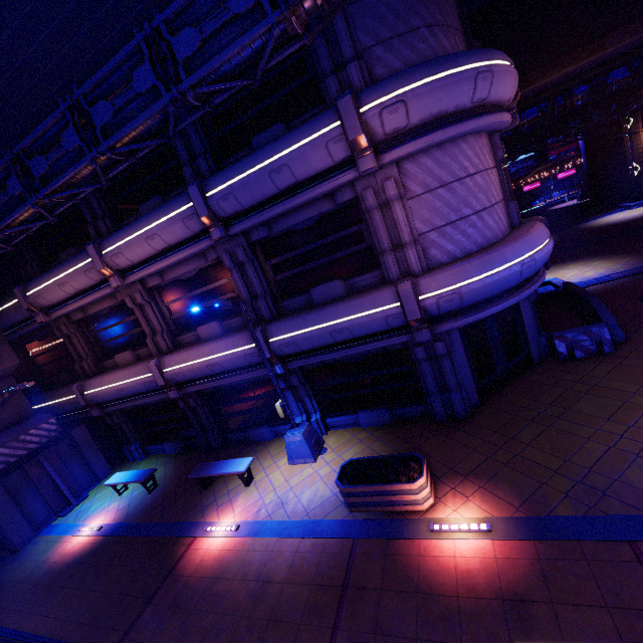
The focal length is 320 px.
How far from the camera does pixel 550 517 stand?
6211mm

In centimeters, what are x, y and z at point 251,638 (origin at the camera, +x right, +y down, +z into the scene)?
(-134, 608, 617)

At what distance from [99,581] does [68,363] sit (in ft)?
35.1

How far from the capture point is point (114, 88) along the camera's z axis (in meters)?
6.80

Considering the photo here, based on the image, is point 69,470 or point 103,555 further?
point 69,470

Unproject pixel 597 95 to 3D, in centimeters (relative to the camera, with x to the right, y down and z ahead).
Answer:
(1295, -1059, 1510)

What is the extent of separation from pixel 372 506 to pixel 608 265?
60.9ft

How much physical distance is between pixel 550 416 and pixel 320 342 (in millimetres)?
6588

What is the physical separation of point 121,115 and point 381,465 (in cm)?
1001

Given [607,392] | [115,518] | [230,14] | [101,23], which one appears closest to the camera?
[230,14]

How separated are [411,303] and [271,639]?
7611 millimetres

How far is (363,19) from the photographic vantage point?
7.75 m

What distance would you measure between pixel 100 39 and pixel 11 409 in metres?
14.4

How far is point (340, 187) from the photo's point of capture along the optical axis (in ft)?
29.6

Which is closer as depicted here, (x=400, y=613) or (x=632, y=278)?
(x=400, y=613)

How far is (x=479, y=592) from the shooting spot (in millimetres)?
5516

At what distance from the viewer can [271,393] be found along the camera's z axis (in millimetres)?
12547

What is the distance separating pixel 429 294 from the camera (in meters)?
8.40

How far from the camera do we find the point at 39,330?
15.6 m

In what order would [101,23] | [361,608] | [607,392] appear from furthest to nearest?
[607,392], [101,23], [361,608]

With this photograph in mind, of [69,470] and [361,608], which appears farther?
[69,470]

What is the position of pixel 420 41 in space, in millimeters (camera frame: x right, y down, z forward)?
(2440, -6898, 7926)

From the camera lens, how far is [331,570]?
6875mm
